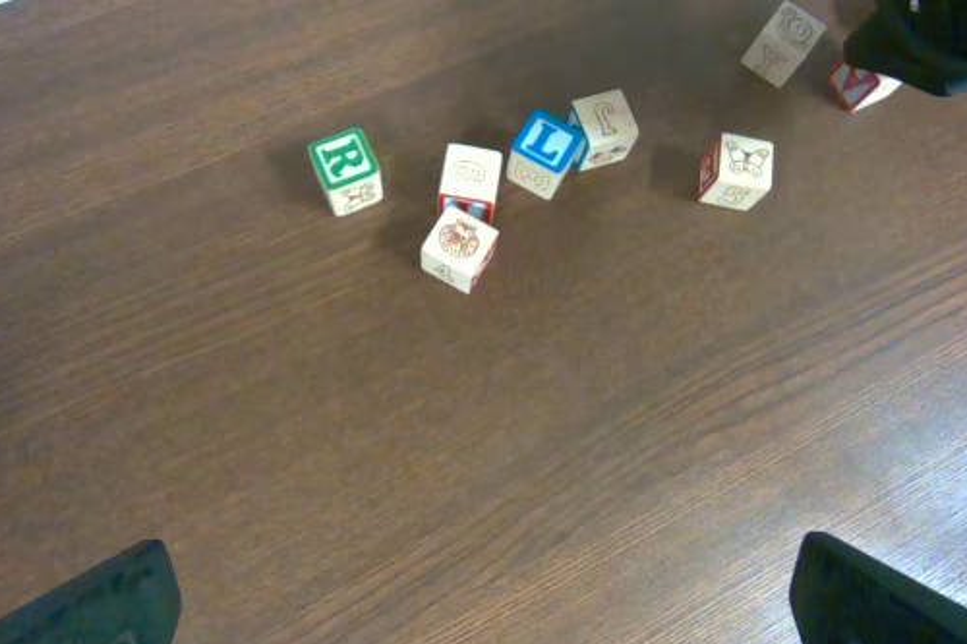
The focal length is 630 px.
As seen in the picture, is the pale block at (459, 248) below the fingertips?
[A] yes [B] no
[B]
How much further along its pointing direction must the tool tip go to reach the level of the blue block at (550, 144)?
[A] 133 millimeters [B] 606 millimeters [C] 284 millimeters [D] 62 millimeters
[C]
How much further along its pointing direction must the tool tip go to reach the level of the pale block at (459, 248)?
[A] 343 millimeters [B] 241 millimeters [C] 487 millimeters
[B]
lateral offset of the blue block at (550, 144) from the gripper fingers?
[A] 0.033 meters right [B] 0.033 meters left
[A]
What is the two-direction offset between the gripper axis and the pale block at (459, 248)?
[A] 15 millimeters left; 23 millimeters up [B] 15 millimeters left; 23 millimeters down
[B]
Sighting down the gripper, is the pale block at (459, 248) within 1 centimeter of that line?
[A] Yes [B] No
[B]
